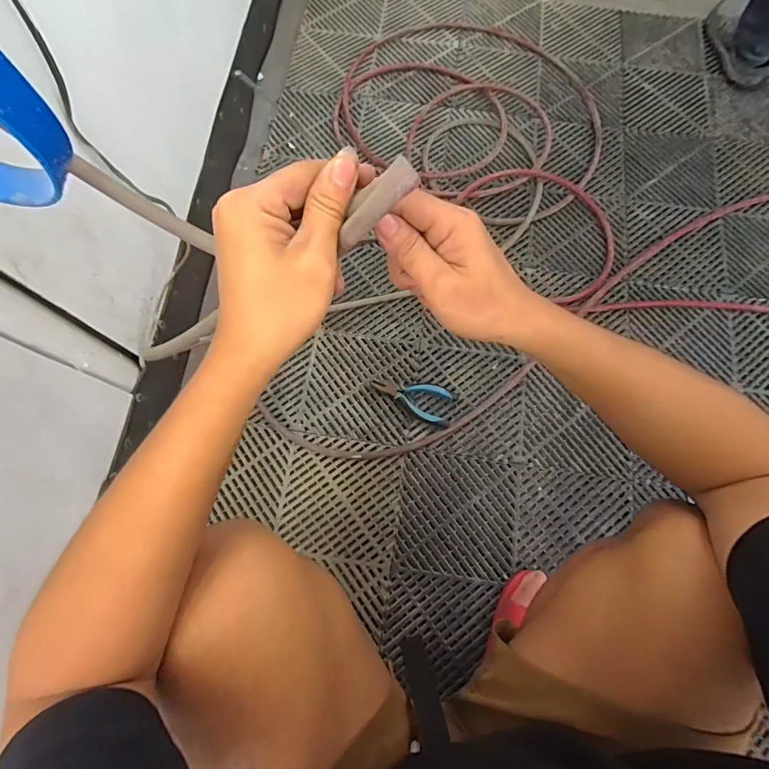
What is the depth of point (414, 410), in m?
0.760
